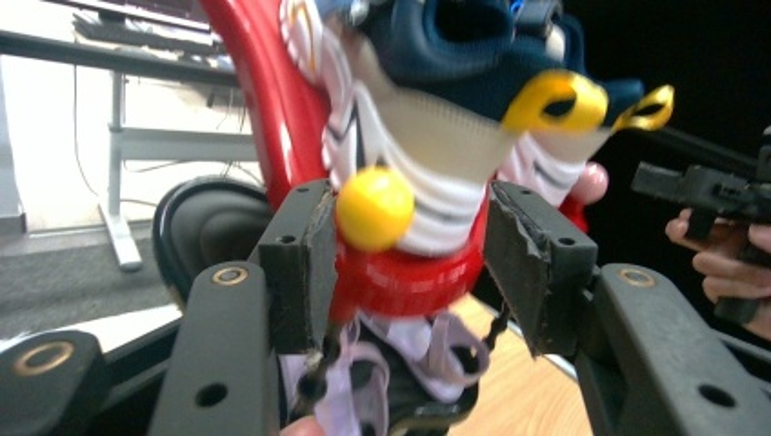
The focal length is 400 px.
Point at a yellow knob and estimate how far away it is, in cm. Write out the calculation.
Position in the image: (377, 208)
Opposite edges: (374, 166), (374, 251)
Span in pixels = 251 - 166 = 85 px
Actual span: about 3.4 cm
Depth = focal length * actual span / span in pixels = 400 * 3.4 / 85 = 16.0 cm
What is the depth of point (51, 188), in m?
1.660
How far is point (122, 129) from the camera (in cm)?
146.9
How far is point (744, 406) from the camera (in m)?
0.048
